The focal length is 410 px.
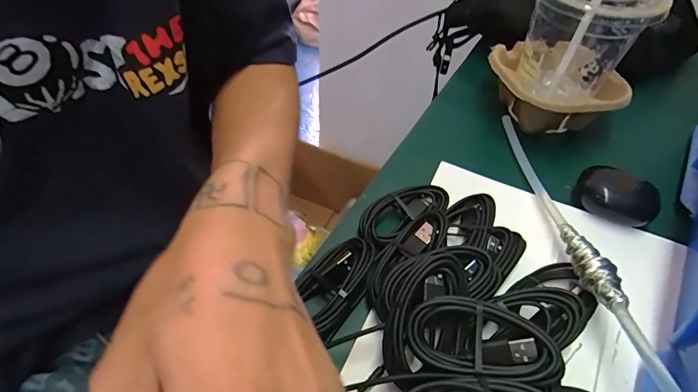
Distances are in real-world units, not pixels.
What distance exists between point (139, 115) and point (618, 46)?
0.39m

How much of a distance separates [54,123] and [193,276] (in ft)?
0.56

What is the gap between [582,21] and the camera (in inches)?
12.04

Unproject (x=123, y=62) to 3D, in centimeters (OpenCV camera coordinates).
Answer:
(-13.8, -8.2, 25.1)

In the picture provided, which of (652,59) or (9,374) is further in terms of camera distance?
(652,59)

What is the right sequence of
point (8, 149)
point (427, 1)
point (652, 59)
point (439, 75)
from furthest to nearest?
point (427, 1) → point (439, 75) → point (652, 59) → point (8, 149)

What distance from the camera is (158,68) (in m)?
0.25

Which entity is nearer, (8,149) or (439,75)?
(8,149)

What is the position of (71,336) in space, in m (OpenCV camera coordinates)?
(-0.206, 0.104, 0.303)

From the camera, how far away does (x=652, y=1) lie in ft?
0.98

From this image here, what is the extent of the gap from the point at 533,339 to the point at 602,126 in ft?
0.86

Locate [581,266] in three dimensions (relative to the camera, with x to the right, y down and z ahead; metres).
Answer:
(0.144, 0.044, 0.253)

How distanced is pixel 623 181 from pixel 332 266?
0.762 feet

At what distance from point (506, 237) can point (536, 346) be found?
0.311ft

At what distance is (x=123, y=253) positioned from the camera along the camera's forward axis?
11.91 inches

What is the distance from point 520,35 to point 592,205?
18.3 cm

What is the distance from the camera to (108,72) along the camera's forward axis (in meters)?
0.25

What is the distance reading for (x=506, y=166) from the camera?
358 millimetres

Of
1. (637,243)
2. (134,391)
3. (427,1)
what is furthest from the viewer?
(427,1)

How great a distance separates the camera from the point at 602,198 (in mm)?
307

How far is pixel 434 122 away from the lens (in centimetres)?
41.4

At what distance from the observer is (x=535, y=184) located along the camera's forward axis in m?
0.33
